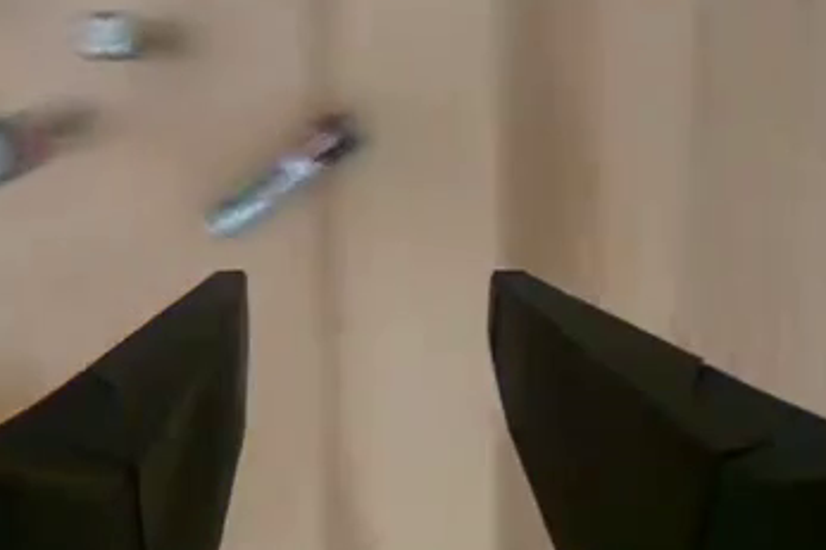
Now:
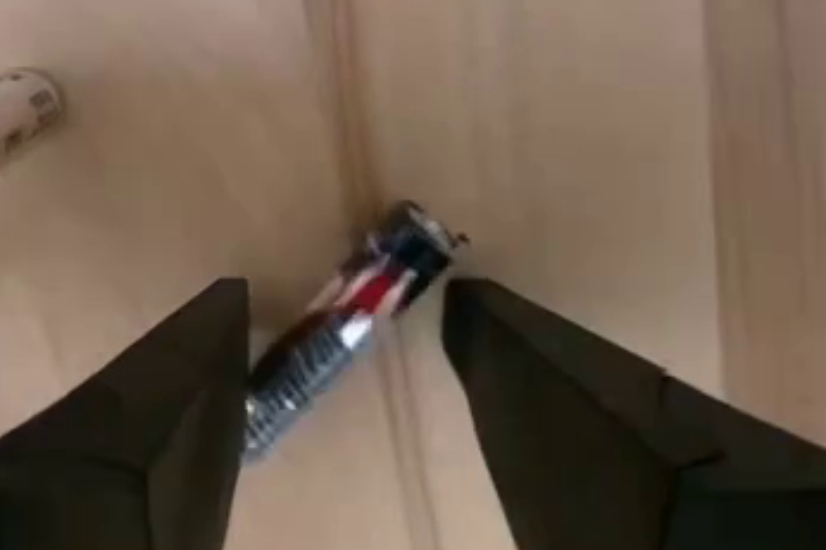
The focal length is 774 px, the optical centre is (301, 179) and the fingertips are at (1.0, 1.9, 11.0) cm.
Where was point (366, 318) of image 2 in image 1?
[317, 162]
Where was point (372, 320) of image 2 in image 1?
[315, 165]
